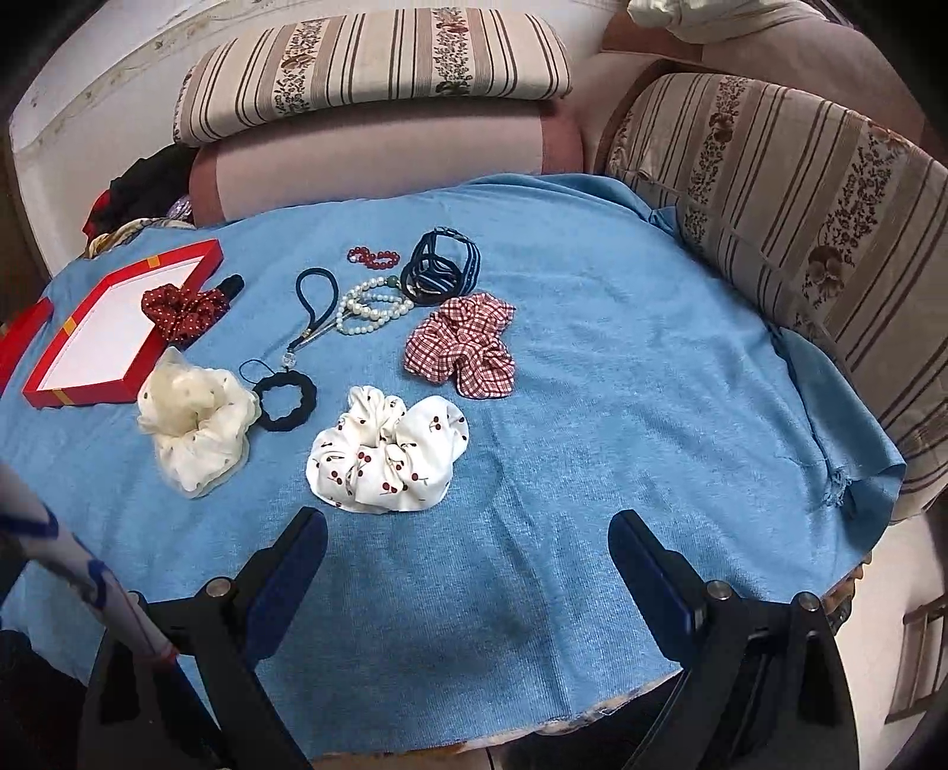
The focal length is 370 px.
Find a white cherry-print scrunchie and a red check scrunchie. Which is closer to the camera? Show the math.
White cherry-print scrunchie: at (389, 454), depth ≈ 17.7 cm
Red check scrunchie: at (463, 346), depth ≈ 23.3 cm
Comparison: 17.7 < 23.3
Closer: white cherry-print scrunchie
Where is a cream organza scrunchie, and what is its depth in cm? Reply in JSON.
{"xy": [195, 417], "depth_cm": 18.2}
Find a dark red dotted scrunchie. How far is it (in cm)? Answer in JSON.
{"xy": [183, 307], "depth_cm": 27.1}
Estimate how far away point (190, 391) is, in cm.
17.7
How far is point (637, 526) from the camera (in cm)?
9.3
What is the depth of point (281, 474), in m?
0.204
